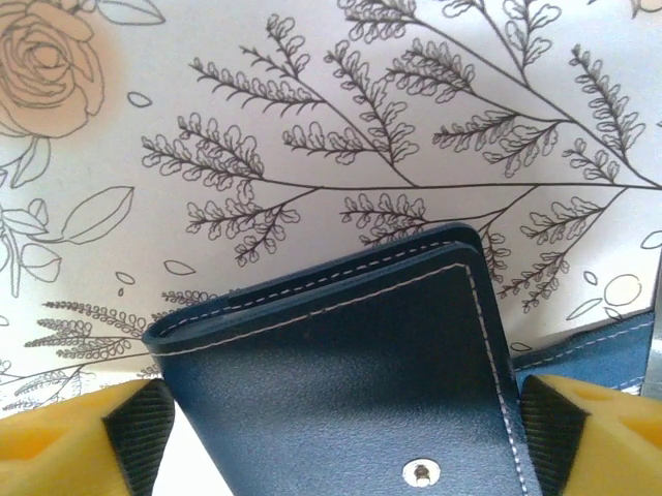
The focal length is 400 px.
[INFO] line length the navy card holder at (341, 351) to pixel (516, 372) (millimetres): 50
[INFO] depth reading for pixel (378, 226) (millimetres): 91
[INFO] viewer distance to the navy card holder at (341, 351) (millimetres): 83
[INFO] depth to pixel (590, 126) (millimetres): 84
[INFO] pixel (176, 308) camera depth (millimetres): 97
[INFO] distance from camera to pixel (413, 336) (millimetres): 82
